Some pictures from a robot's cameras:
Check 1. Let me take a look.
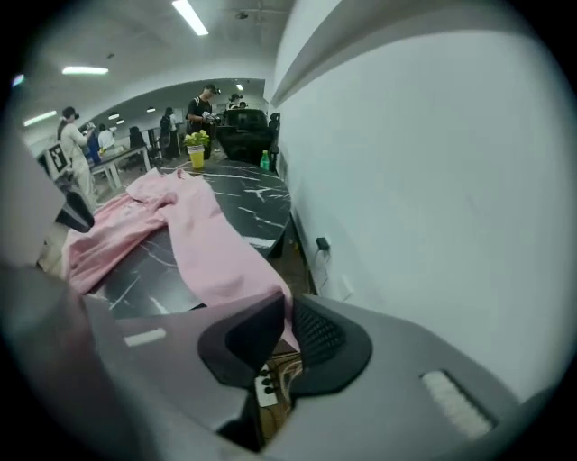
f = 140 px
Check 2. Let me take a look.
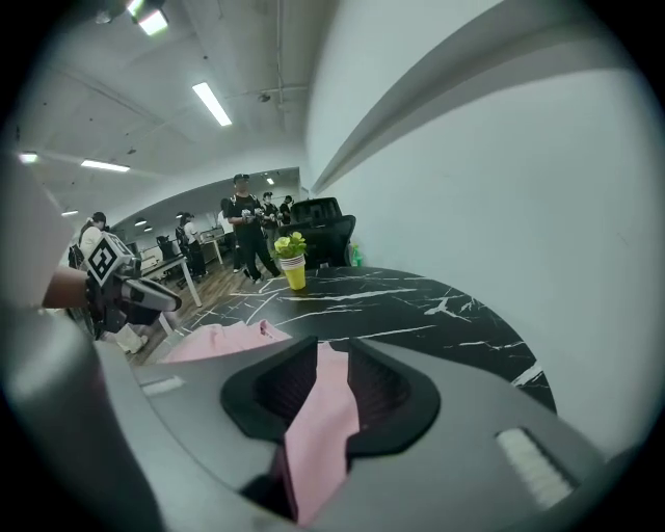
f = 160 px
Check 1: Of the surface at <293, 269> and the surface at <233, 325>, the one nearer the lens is the surface at <233, 325>.
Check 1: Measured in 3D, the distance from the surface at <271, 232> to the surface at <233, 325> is 23 centimetres.
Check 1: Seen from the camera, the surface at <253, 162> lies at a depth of 124 centimetres.
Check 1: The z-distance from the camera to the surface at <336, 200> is 63 centimetres.
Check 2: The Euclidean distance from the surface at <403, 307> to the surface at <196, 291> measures 337 centimetres.
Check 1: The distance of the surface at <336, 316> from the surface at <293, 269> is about 101 centimetres.
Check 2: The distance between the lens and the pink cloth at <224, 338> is 24 centimetres.
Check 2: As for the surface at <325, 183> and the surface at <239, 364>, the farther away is the surface at <325, 183>.
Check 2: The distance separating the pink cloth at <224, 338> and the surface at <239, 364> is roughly 27 centimetres.
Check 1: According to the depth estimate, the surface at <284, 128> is 181 centimetres from the camera.
